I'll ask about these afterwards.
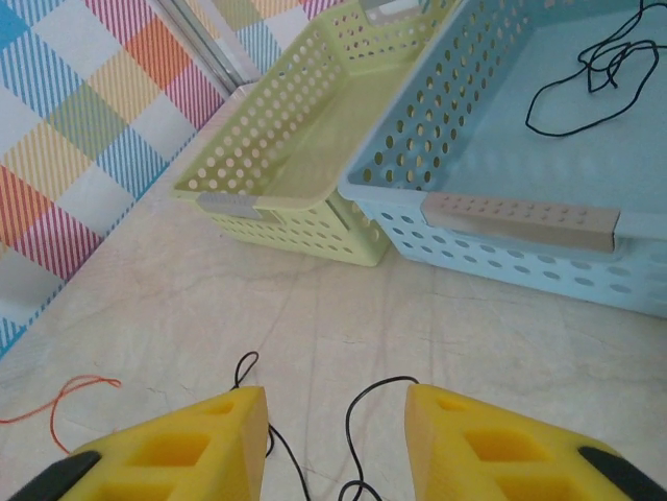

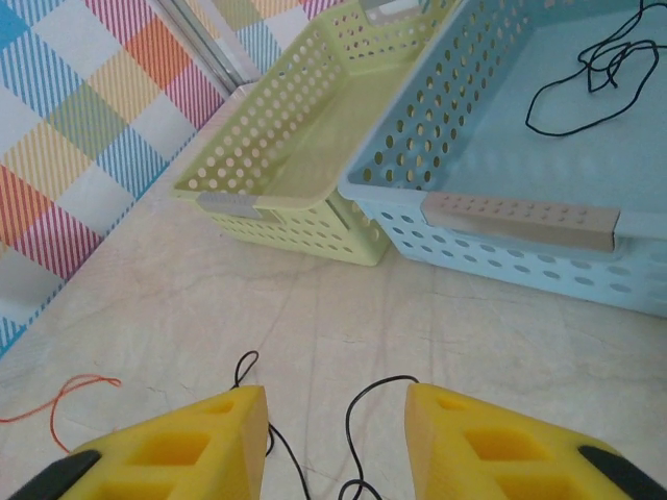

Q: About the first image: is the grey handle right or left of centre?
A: right
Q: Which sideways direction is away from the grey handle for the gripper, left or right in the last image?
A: left
